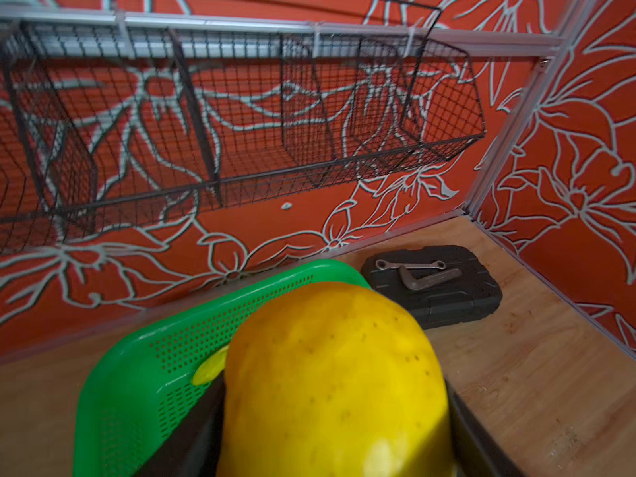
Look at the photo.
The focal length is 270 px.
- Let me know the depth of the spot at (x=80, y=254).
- 396 mm
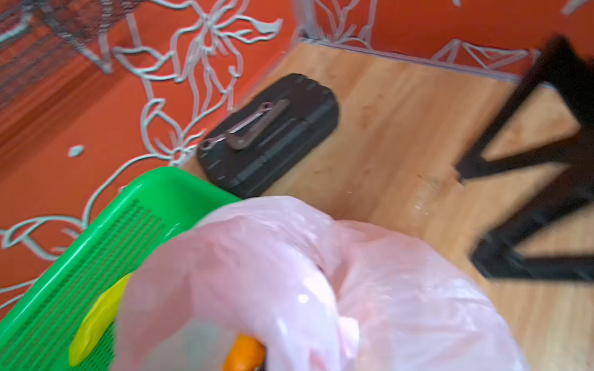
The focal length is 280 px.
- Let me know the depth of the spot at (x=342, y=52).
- 650 mm
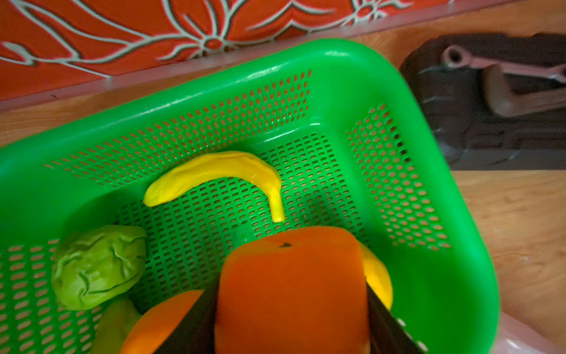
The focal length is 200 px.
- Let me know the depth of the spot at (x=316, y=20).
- 294 mm
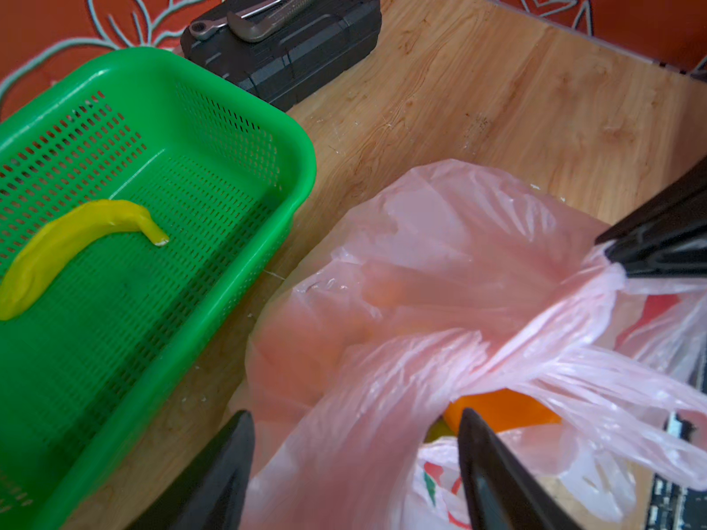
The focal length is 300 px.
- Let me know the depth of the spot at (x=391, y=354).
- 112 mm
